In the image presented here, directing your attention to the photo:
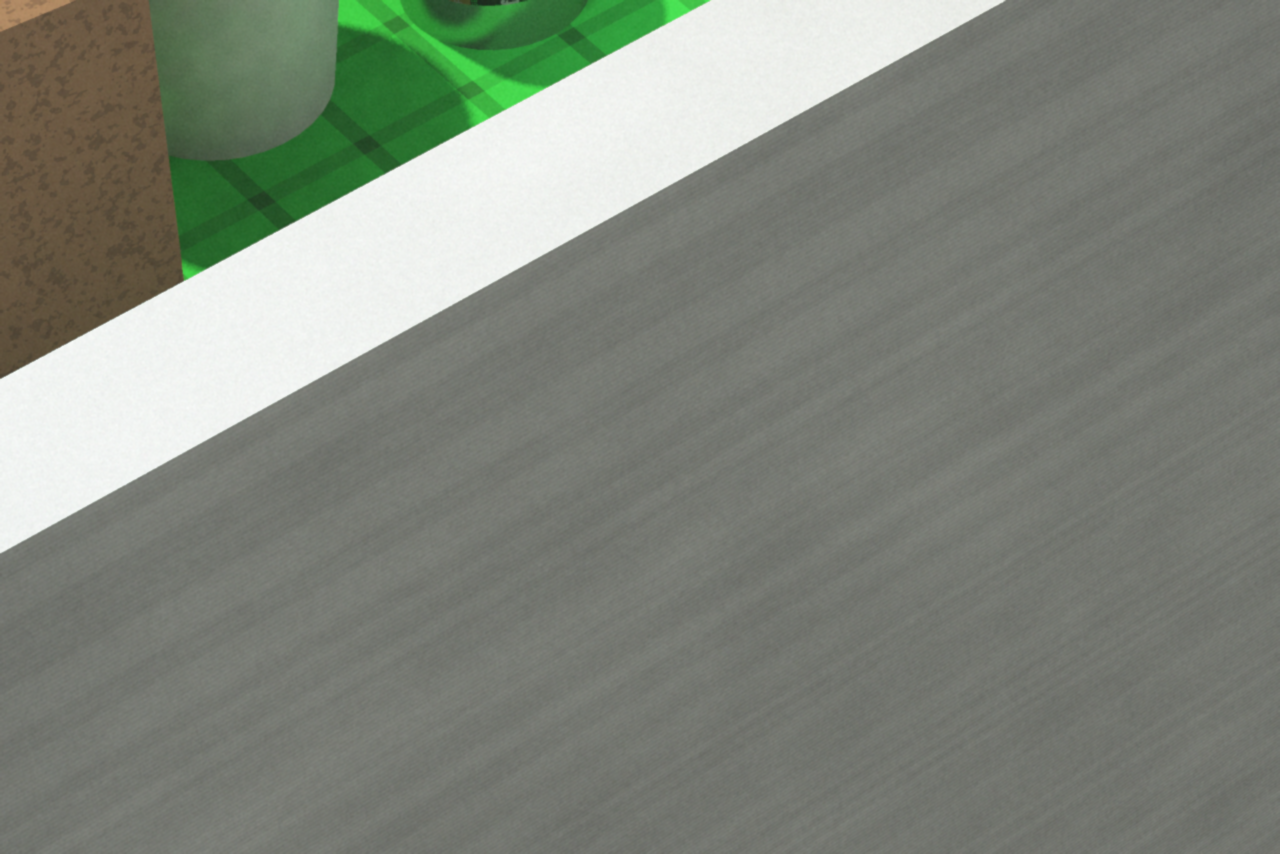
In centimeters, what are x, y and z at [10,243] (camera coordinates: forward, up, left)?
(106.8, 3.9, 13.4)

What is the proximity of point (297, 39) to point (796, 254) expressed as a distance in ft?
2.29

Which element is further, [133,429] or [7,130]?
[7,130]

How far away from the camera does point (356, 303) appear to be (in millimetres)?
508

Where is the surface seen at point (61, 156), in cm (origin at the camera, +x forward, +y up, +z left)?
(106.0, 5.7, 12.2)

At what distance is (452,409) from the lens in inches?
20.40

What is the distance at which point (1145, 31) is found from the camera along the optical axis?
0.56 metres

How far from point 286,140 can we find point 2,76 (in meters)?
0.22

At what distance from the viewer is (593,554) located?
54.9cm

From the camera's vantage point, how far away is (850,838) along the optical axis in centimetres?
62.0

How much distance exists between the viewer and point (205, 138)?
1.24 meters

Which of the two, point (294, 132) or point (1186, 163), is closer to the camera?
point (1186, 163)

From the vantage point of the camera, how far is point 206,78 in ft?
4.02

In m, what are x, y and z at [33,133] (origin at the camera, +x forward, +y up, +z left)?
(1.051, 0.062, 0.127)

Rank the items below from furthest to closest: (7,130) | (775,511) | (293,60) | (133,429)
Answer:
1. (293,60)
2. (7,130)
3. (775,511)
4. (133,429)

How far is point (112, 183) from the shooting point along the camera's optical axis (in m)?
1.07

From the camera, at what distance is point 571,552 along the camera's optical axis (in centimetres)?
54.7

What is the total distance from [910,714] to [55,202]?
1.604ft

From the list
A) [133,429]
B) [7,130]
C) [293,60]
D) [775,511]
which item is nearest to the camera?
[133,429]

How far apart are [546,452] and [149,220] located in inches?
22.21

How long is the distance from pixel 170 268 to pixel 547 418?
0.58 m

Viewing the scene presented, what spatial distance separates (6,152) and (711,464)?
0.52m

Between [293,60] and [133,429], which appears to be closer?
[133,429]
